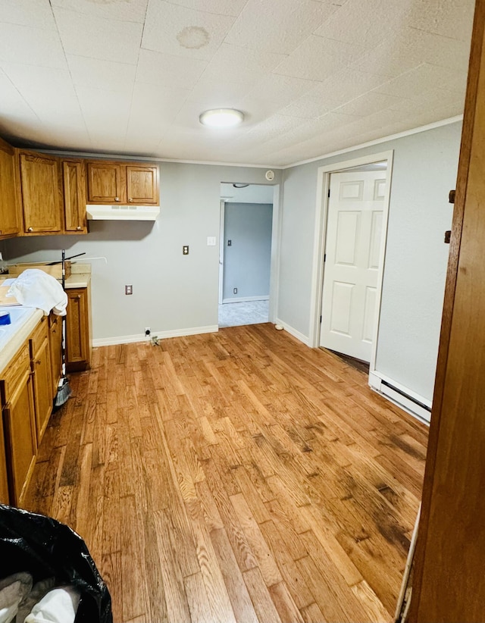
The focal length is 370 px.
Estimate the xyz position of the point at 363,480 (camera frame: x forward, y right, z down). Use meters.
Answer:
(2.22, 0.73, 1.02)

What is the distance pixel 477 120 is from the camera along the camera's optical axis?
2.65 ft

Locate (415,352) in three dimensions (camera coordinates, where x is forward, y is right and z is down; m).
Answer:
(2.98, 1.41, 0.33)

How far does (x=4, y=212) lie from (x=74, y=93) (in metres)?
1.33

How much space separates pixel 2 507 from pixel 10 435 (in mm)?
661

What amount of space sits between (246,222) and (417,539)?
595 centimetres

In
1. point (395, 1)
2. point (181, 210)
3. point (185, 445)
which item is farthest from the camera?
point (181, 210)

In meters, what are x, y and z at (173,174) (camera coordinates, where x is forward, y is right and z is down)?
(4.36, -0.82, -1.63)

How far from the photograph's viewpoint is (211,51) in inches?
60.4

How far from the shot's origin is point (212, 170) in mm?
4531

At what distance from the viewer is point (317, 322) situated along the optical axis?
4.45 metres

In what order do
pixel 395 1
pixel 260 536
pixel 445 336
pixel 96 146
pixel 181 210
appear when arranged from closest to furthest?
pixel 445 336, pixel 395 1, pixel 260 536, pixel 96 146, pixel 181 210

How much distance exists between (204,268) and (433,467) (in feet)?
13.1

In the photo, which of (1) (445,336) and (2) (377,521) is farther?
(2) (377,521)

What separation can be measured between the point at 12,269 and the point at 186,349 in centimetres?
197

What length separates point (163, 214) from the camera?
173 inches

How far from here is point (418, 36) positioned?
1406 millimetres

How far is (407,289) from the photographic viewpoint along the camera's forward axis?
301cm

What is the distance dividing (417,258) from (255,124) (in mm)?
1609

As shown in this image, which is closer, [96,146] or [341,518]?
[341,518]

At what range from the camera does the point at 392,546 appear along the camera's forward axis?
1760mm

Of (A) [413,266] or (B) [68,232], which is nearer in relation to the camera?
(A) [413,266]

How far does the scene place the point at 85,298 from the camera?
3512 mm
